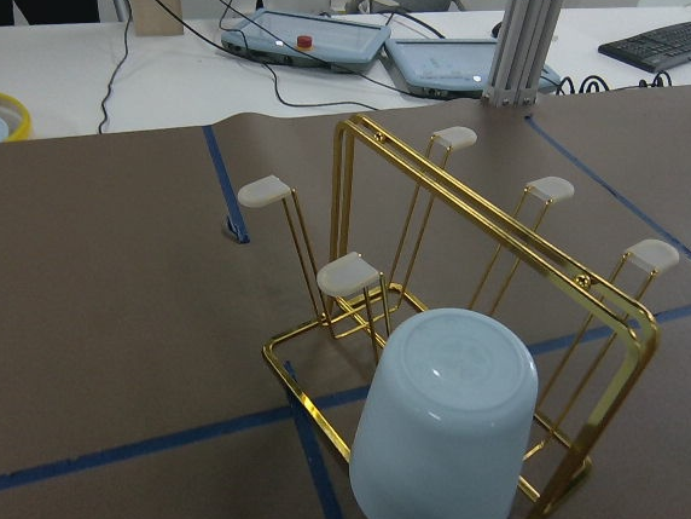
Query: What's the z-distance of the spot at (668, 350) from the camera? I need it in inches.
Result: 17.1 in
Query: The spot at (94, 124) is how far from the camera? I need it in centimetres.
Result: 76.9 cm
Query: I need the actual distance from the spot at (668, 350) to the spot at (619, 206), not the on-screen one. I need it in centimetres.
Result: 19.7 cm
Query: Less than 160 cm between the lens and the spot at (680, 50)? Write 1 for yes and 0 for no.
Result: 1
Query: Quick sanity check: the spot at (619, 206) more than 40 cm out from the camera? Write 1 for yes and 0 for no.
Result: 1
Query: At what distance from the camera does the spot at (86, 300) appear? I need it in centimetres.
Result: 41.6 cm
